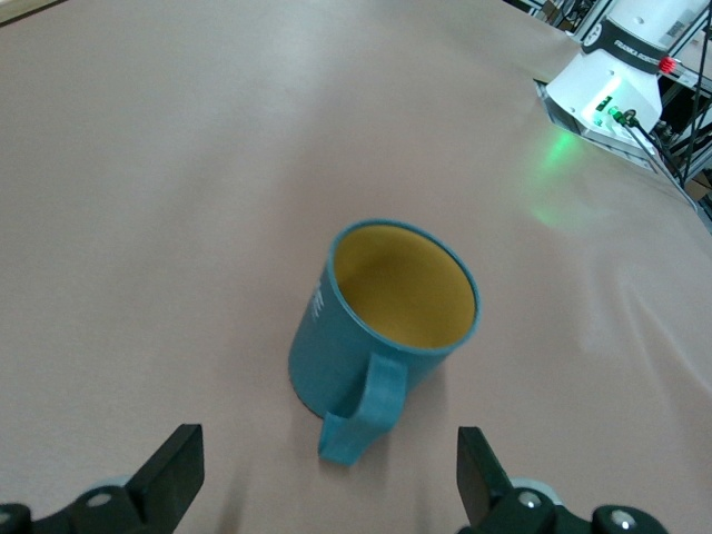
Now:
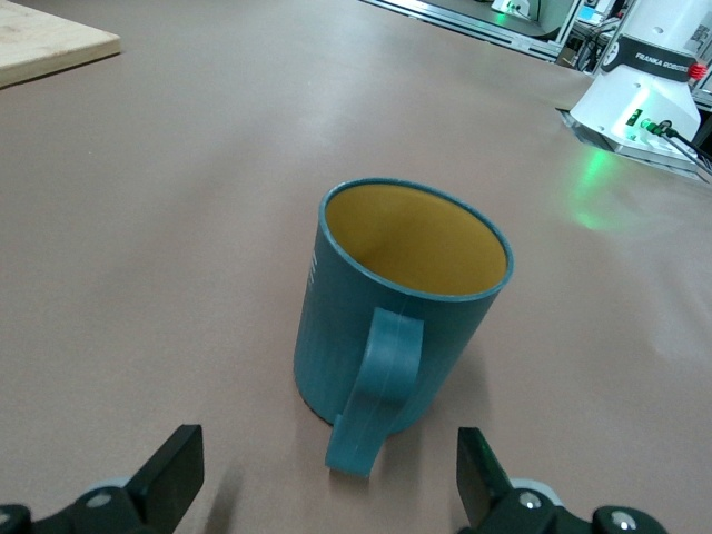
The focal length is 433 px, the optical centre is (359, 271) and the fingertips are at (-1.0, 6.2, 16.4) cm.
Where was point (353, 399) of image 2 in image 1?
[352, 424]
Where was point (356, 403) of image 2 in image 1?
[354, 426]
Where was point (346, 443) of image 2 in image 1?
[340, 445]
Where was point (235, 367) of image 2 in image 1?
[234, 363]
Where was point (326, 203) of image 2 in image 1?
[332, 252]
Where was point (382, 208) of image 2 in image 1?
[375, 243]
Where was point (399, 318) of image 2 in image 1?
[390, 362]
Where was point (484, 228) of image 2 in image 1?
[459, 270]
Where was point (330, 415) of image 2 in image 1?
[322, 411]
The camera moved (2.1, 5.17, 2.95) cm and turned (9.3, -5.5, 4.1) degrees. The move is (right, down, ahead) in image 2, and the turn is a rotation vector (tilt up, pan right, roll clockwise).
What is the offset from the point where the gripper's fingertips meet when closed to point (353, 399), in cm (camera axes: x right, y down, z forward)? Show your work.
Same point in image 1: (352, 424)
Lens distortion: small
Without the rotation = (352, 424) rotated by (-9.3, 5.5, -4.1) degrees = (409, 508)
Disparity in y = 508 − 399 = 109 px
Pixels from centre = 508 − 271 = 237 px
Depth = (focal length × move down − pixels from centre × move ahead) / disparity = (433 × 5.17 − 237 × 2.95) / 109 = (2238.61 − 699.15) / 109 = 1539.46 / 109 = 14.1 cm
Right of the camera = (x − centre x) × depth / focal length = (353 − 359) × 14.1 / 433 = -0.2 cm
Down from the camera = (y − centre y) × depth / focal length = (399 − 271) × 14.1 / 433 = 4.2 cm
Offset = (right, down, depth) − fingertips = (-0.2, 4.2, 14.1) − (-1.0, 6.2, 16.4) = (0.8, -2.0, -2.3) cm
Between the fingers? no
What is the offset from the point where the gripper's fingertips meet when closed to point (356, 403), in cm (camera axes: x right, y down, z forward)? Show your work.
Same point in image 1: (354, 426)
Lens distortion: small
Without the rotation = (354, 426) rotated by (-9.3, 5.5, -4.1) degrees = (412, 510)
Disparity in y = 510 − 403 = 107 px
Pixels from centre = 510 − 271 = 239 px
Depth = (focal length × move down − pixels from centre × move ahead) / disparity = (433 × 5.17 − 239 × 2.95) / 107 = (2238.61 − 705.05) / 107 = 1533.56 / 107 = 14.3 cm
Right of the camera = (x − centre x) × depth / focal length = (356 − 359) × 14.3 / 433 = -0.1 cm
Down from the camera = (y − centre y) × depth / focal length = (403 − 271) × 14.3 / 433 = 4.4 cm
Offset = (right, down, depth) − fingertips = (-0.1, 4.4, 14.3) − (-1.0, 6.2, 16.4) = (0.9, -1.8, -2.1) cm
Between the fingers? no
